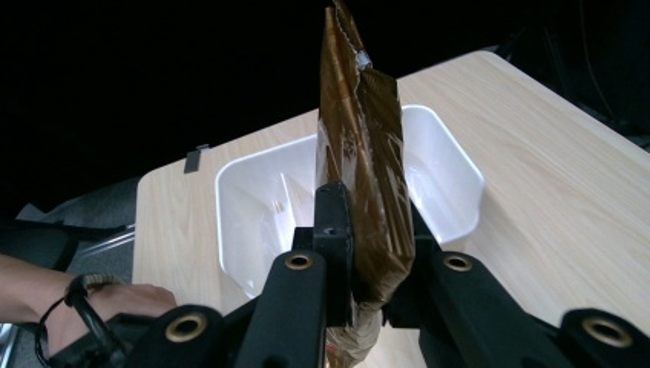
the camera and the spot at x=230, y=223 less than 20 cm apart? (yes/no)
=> No
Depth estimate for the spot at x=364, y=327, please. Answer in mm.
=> Roughly 92 mm.
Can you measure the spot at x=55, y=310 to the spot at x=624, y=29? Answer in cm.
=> I'd say 153.3 cm.
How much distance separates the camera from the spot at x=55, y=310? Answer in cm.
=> Maybe 25.9 cm.
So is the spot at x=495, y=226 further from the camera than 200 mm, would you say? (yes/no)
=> Yes
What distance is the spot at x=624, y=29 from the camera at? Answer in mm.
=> About 1059 mm.
